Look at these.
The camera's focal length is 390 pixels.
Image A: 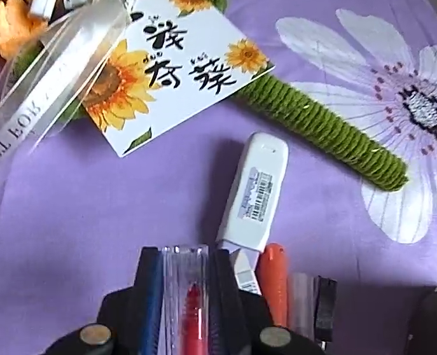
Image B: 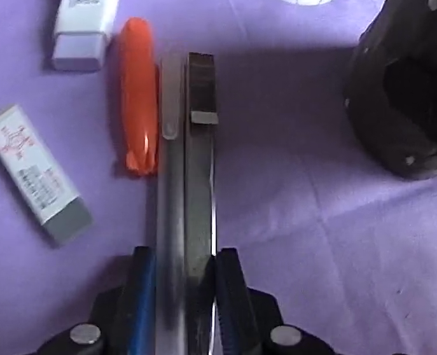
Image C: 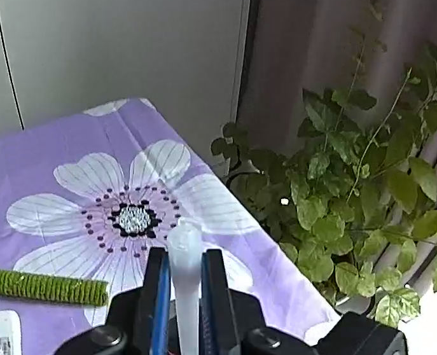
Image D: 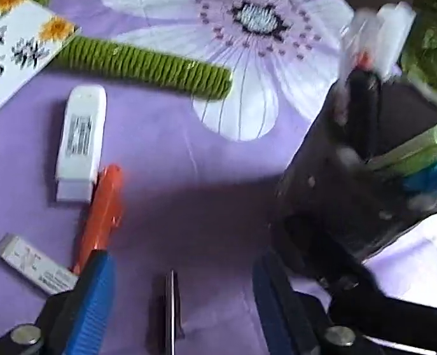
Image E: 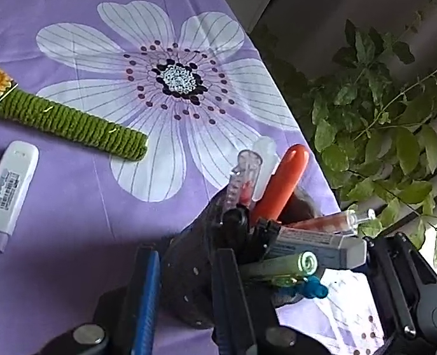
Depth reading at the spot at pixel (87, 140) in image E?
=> 27.3 cm from the camera.
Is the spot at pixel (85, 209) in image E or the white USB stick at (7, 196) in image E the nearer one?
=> It's the white USB stick at (7, 196) in image E.
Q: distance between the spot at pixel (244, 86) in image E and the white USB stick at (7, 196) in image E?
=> Roughly 24.8 cm in a straight line.
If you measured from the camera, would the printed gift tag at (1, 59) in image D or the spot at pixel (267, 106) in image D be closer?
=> It's the printed gift tag at (1, 59) in image D.
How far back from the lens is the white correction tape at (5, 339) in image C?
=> I'd say 26.2 cm.
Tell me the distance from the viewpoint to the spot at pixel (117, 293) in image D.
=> Maybe 19.2 cm.
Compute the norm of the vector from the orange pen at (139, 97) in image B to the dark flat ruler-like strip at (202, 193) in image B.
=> It comes to 4.1 cm.
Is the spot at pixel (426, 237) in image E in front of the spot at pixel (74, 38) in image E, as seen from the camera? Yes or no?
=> No
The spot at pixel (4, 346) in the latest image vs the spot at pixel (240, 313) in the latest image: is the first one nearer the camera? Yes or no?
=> No
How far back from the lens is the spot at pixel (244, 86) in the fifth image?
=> I'd estimate 38.3 cm.
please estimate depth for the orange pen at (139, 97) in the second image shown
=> Around 13.6 cm.
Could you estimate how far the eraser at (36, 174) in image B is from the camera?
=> Around 12.3 cm.
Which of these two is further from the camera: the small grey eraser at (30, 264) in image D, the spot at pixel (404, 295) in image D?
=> Farther: the spot at pixel (404, 295) in image D
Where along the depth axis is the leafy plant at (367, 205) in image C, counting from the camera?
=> Depth: 64.4 cm.
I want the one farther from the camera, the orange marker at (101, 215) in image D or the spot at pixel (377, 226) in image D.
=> The orange marker at (101, 215) in image D is deeper.
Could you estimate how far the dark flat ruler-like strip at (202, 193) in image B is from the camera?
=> 13.2 cm or so.
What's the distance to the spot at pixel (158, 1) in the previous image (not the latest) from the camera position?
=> Somewhere near 30.9 cm.
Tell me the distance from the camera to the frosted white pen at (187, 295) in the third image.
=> Approximately 12.0 cm.
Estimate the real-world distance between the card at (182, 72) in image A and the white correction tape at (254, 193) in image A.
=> Around 7.7 cm, point to point.
